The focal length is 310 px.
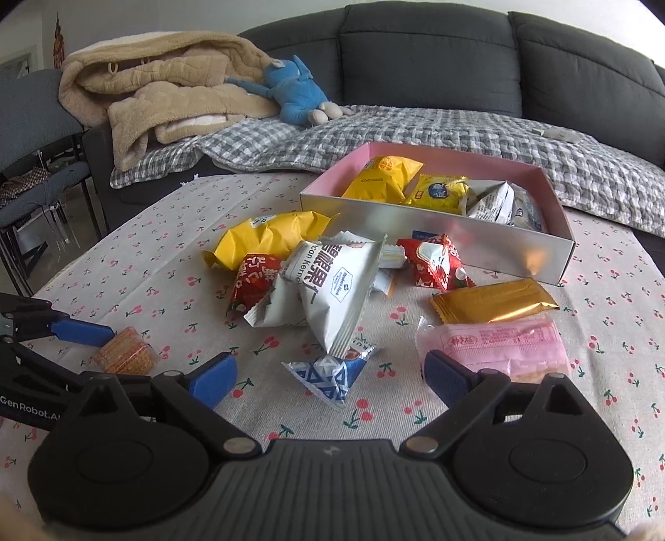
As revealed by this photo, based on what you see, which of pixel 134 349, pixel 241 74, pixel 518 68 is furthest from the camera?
pixel 241 74

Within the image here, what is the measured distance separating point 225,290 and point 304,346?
0.355 feet

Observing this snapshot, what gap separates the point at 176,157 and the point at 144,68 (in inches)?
16.35

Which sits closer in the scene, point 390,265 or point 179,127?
point 390,265

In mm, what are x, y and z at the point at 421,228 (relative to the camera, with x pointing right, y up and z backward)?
(76, 45, -247)

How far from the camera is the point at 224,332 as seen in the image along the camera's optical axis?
0.218 m

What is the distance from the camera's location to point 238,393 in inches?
6.47

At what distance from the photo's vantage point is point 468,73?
67.5cm

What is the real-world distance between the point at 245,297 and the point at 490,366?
0.546 ft

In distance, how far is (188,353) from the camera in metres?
0.202

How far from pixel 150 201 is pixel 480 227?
0.803 m

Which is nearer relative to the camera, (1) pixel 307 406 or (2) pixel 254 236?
(1) pixel 307 406

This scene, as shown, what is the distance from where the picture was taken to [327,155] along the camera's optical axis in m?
0.464

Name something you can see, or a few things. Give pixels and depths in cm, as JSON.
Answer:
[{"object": "bench", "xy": [166, 266], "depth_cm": 30.1}]

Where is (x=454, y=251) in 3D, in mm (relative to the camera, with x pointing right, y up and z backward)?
(92, 23, -217)

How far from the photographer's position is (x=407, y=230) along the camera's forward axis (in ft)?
0.836

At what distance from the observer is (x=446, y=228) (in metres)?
0.236

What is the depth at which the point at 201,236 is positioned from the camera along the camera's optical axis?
0.348 m
